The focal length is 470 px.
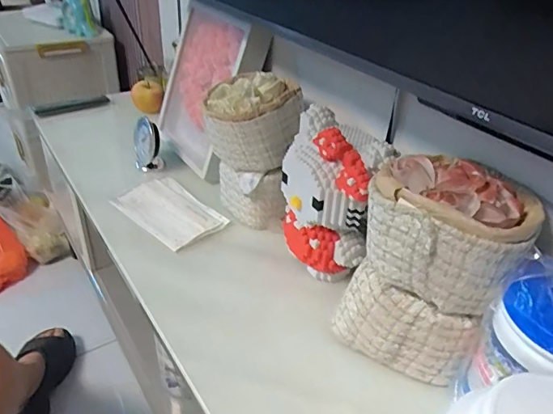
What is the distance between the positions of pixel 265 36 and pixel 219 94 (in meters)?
0.134

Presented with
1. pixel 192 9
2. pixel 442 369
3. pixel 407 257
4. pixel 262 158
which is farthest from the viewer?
pixel 192 9

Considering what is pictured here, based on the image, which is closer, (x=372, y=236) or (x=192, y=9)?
(x=372, y=236)

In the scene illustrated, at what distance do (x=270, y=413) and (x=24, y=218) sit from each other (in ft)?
3.302

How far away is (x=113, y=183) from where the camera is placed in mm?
1289

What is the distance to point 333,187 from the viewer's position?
0.542 m

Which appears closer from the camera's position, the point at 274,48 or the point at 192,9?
the point at 274,48

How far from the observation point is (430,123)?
584mm

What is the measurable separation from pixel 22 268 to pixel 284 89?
890 millimetres

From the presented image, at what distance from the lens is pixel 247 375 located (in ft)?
1.617

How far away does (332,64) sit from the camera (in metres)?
0.613

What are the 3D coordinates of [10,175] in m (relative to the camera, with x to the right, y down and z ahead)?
(-0.694, -0.082, 1.216)

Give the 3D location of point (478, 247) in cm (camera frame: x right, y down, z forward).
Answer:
(17.2, 3.4, 39.6)

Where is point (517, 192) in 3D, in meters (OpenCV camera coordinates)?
(0.239, -0.015, 0.461)

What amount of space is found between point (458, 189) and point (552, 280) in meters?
0.105

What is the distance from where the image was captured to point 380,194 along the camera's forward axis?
43.7 cm

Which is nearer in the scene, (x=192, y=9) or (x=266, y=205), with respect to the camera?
(x=266, y=205)

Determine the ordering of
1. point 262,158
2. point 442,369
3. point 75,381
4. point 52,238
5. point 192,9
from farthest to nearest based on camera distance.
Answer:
point 52,238
point 75,381
point 192,9
point 262,158
point 442,369

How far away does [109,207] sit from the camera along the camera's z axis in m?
0.751

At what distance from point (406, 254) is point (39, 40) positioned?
131.3 centimetres

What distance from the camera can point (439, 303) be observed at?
1.474 ft

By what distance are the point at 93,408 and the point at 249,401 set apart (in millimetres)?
629

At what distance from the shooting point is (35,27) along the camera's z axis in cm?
126.0
